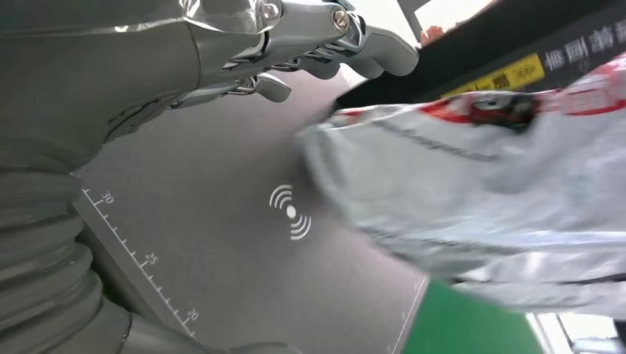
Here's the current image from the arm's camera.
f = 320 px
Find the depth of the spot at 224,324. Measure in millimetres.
Around 214 mm.
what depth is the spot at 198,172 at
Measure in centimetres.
Around 24 cm.
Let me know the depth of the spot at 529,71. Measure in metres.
Around 0.27 m.
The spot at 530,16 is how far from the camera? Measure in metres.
Around 0.25 m.
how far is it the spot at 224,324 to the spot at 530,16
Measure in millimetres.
Around 330 mm.
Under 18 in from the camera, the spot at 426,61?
Yes.
